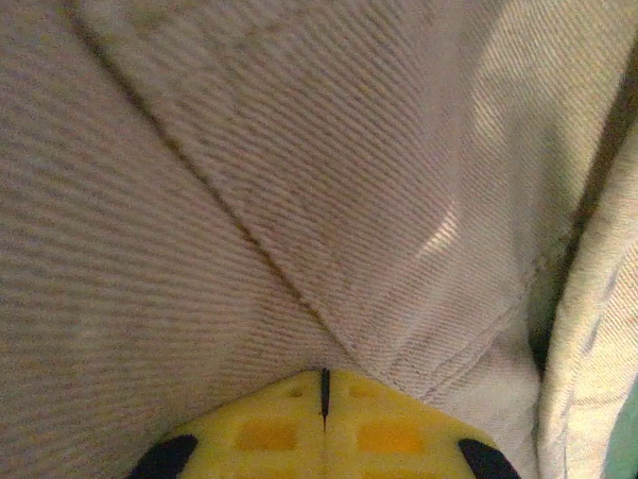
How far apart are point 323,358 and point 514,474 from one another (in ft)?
0.123

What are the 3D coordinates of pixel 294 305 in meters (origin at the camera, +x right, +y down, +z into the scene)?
(-0.004, 0.012, 0.074)

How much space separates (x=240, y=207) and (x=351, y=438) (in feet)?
0.129

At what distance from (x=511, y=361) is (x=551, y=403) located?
42 millimetres

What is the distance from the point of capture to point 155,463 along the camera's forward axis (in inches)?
2.26

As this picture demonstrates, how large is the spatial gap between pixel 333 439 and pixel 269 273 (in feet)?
0.091

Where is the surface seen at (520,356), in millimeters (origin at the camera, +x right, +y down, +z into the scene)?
(74, 43, 152)

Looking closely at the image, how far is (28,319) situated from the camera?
54 millimetres

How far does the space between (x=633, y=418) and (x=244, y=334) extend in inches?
18.97

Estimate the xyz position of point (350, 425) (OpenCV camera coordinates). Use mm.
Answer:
(5, 30, 68)

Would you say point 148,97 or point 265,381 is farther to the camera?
point 265,381

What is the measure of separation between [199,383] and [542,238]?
0.371 feet

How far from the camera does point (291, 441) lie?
0.219 feet

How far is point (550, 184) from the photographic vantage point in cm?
12.5

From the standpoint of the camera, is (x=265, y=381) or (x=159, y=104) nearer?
(x=159, y=104)

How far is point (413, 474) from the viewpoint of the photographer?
2.28 inches

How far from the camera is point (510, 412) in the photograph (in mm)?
161

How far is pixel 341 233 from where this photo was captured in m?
0.075

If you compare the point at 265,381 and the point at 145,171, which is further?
the point at 265,381

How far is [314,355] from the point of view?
0.080 m

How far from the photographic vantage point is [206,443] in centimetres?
6.2
